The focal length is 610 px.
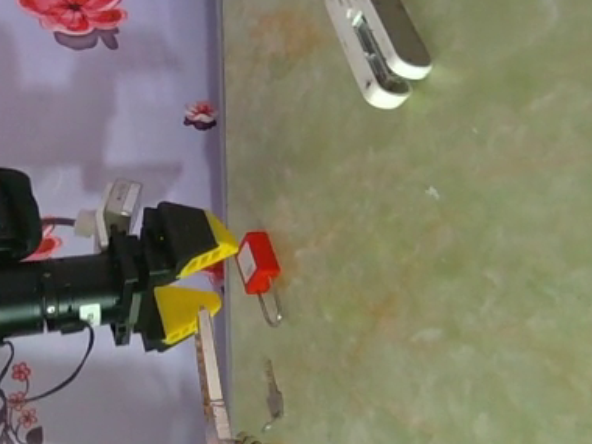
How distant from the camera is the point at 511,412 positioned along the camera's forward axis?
0.329 metres

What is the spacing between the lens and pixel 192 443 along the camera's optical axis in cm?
71.6

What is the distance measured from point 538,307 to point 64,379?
0.517m

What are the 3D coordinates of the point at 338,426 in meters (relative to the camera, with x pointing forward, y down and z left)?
(0.467, 0.157, -0.032)

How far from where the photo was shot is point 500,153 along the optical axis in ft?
1.108

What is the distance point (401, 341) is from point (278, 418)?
0.194 m

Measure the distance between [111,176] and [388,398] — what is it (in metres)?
0.421

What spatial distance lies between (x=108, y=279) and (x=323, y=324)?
0.171m

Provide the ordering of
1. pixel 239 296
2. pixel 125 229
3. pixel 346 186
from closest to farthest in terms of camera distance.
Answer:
pixel 346 186 < pixel 125 229 < pixel 239 296

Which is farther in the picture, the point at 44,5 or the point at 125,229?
the point at 44,5

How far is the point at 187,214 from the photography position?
0.460 m

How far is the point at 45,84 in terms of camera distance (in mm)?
653

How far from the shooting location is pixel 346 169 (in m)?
0.458

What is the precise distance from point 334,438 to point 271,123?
27.8 cm

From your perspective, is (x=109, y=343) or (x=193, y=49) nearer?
(x=109, y=343)

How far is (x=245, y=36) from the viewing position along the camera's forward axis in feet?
1.987

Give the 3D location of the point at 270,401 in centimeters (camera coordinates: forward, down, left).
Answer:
(56.0, 16.7, 2.5)

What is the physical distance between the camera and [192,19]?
2.438 feet

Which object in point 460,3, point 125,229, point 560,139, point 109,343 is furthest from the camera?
point 109,343

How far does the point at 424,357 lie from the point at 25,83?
0.512 meters

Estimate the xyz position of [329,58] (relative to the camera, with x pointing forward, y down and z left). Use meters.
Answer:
(0.479, -0.126, -0.025)

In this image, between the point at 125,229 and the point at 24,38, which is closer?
the point at 125,229

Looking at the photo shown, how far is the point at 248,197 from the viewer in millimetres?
599
